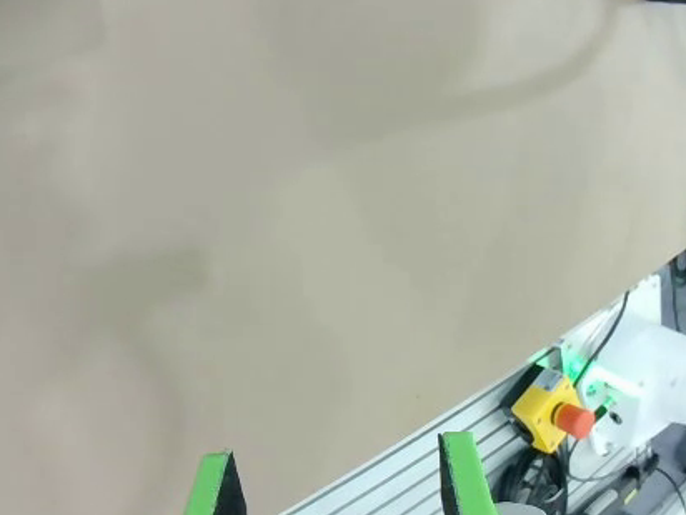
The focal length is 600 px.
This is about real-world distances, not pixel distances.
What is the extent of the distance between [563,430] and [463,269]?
331 millimetres

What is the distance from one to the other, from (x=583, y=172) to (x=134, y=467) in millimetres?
441

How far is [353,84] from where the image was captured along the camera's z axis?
15.12 inches

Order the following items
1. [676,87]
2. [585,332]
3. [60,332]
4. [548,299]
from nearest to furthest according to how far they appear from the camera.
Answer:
[60,332]
[548,299]
[676,87]
[585,332]

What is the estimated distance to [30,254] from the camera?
0.300m

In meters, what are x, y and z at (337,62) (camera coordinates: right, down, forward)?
(-0.003, -0.125, 0.375)

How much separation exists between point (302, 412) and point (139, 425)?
0.114 meters

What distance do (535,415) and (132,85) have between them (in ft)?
1.894

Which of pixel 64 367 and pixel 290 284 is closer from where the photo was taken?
pixel 64 367

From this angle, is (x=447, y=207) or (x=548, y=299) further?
(x=548, y=299)

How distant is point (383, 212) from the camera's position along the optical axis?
0.413m

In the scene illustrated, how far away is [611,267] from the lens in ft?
1.850

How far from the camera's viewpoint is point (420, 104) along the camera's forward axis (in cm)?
41.3

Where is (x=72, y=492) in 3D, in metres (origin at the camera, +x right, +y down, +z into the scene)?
(-0.169, 0.144, 0.330)

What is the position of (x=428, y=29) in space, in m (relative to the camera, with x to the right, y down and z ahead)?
(0.061, -0.162, 0.406)

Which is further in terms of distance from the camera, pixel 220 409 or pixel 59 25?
pixel 220 409

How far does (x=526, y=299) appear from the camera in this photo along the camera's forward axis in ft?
1.661

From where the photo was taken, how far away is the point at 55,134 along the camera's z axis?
29.6 cm

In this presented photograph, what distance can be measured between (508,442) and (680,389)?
235 millimetres

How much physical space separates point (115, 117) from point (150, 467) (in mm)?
215

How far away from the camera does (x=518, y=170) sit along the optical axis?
0.473 metres

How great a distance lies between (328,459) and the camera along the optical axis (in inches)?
16.78

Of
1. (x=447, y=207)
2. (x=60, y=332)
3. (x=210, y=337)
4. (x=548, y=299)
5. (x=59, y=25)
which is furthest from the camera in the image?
(x=548, y=299)
